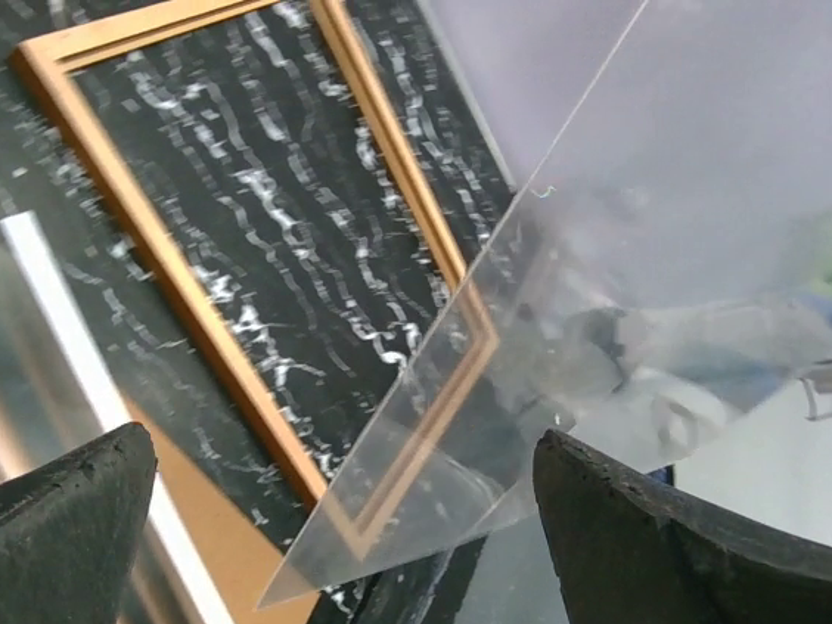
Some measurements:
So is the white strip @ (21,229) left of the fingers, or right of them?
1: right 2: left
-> 2: left
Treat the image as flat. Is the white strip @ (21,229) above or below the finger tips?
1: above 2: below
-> 1: above
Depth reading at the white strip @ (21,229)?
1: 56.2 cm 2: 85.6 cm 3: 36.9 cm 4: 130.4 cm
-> 3: 36.9 cm
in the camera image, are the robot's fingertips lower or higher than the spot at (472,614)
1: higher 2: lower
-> 1: higher
